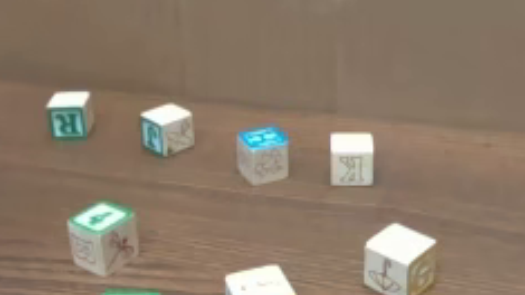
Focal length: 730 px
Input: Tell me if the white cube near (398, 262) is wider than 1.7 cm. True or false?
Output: True
